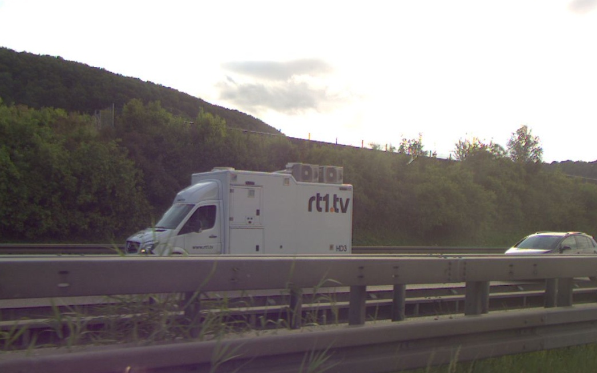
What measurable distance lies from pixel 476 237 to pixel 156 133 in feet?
75.8

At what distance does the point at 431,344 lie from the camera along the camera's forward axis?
160 inches

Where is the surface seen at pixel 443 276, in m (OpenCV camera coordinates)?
(1.10, 0.68, 4.46)

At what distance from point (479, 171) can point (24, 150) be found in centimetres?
3323

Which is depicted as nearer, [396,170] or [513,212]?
[396,170]

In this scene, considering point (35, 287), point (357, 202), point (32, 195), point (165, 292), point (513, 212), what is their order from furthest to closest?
point (513, 212)
point (32, 195)
point (357, 202)
point (165, 292)
point (35, 287)

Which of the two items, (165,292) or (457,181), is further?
(457,181)

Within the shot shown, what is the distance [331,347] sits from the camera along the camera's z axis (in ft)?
11.4

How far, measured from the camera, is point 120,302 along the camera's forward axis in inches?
131

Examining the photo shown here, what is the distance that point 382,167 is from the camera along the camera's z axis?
35.5 metres

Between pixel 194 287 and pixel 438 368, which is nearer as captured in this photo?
pixel 194 287

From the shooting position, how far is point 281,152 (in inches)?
1213

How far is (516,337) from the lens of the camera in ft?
15.2

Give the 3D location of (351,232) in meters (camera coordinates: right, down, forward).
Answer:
(1.69, 1.48, 18.69)

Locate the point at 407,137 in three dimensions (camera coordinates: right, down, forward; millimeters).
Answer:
(8460, -3688, 46213)

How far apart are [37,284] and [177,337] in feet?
2.72

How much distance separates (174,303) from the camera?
3244mm

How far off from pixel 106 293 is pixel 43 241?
17.6 meters

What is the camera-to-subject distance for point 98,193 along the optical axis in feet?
76.3

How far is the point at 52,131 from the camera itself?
24062 millimetres

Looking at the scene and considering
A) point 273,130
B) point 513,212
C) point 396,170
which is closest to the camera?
point 273,130

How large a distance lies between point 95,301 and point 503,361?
11.3 feet

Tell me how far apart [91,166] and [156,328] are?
21.8 m
